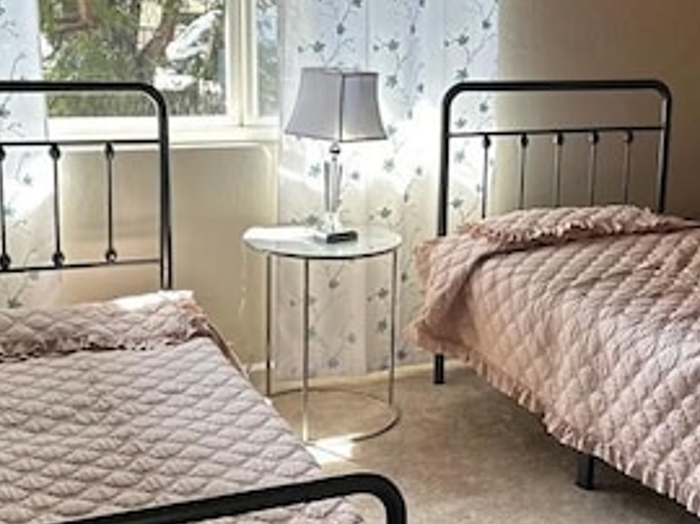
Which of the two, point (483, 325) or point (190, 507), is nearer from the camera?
point (190, 507)

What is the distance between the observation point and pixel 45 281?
3596mm

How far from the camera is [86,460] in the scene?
241cm

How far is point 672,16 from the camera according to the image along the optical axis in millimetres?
4360

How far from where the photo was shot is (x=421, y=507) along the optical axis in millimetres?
3241

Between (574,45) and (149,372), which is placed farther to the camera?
(574,45)

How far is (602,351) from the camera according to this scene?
3039mm

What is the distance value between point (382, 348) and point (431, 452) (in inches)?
24.3

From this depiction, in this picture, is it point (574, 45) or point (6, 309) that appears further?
point (574, 45)

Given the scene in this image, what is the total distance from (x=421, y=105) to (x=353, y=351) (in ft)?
2.77

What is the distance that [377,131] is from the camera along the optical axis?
3592mm

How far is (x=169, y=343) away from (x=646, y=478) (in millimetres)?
1232

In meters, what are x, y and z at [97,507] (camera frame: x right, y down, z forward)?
(-0.44, 0.43, 2.21)

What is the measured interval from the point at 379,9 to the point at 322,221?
0.70 m

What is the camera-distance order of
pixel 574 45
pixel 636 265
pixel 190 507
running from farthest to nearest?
pixel 574 45, pixel 636 265, pixel 190 507

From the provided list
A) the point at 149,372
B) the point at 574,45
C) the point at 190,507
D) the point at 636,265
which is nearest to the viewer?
the point at 190,507

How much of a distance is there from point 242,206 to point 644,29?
5.30ft

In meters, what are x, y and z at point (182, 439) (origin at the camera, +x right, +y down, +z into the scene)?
(-0.33, 0.36, 2.50)

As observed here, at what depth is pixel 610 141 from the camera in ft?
14.4

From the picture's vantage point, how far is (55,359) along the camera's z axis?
3.04 meters

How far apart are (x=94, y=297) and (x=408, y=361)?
1.12 metres

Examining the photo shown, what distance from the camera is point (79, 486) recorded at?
2302 millimetres

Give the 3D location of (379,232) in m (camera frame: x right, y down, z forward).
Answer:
(0.10, -0.10, 3.89)
